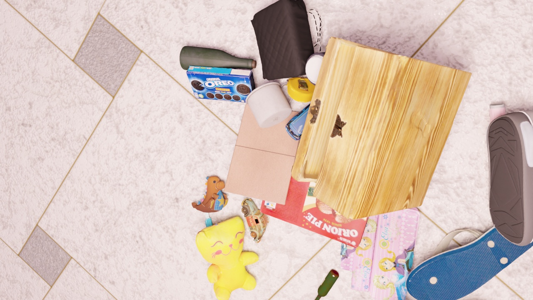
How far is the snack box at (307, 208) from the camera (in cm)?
86.1
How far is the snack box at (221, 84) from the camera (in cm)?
86.6
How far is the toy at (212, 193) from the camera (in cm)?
95.5
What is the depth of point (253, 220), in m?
0.91
